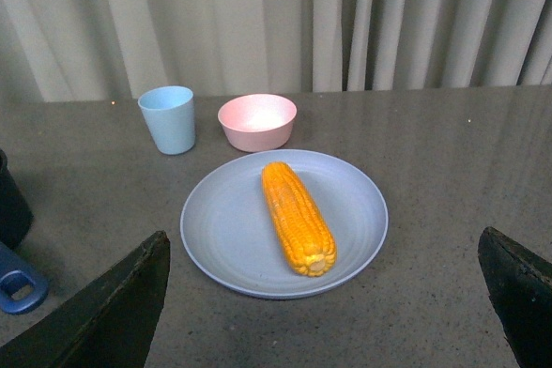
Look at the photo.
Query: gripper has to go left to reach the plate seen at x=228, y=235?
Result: yes
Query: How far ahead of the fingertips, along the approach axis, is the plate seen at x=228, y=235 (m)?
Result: 0.234 metres
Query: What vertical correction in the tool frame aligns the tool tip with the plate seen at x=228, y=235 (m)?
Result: down by 0.210 metres
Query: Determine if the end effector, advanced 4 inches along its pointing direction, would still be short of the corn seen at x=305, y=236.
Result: yes
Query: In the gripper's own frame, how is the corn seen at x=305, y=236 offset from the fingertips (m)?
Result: right by 0.004 metres, down by 0.171 metres and forward by 0.190 metres
